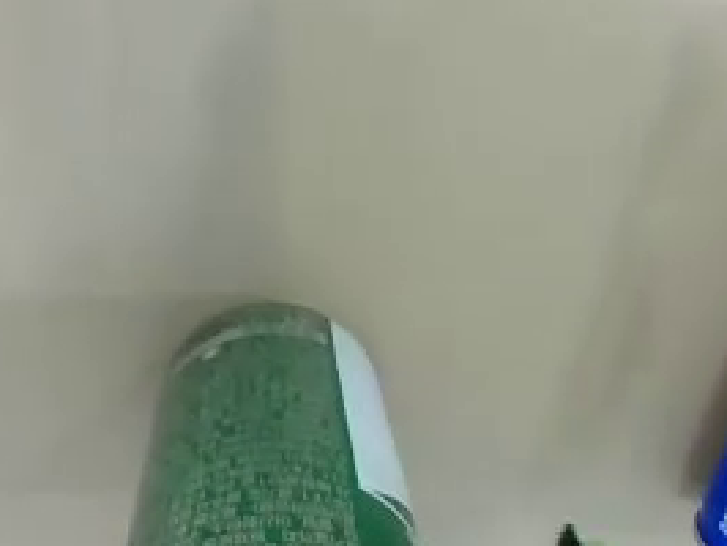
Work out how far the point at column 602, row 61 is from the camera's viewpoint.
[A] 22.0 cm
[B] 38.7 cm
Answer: [A]
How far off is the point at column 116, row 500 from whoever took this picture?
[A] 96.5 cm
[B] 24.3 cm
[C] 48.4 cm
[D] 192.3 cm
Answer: [B]
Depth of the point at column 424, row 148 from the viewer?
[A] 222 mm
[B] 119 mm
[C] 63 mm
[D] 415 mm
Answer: [A]
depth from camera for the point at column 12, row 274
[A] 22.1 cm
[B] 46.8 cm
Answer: [A]
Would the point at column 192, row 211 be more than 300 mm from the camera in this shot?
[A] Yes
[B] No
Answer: [B]
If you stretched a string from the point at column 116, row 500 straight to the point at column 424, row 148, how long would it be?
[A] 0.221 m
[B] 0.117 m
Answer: [B]
